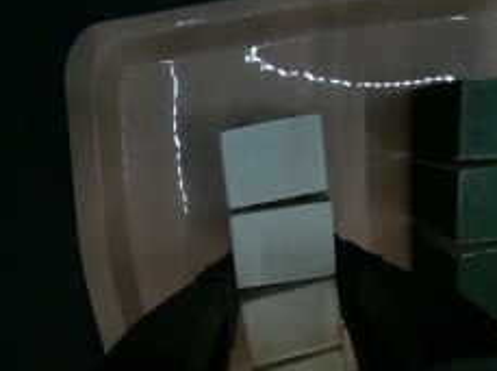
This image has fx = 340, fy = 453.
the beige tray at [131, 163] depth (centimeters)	15
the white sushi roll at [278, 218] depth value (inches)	4
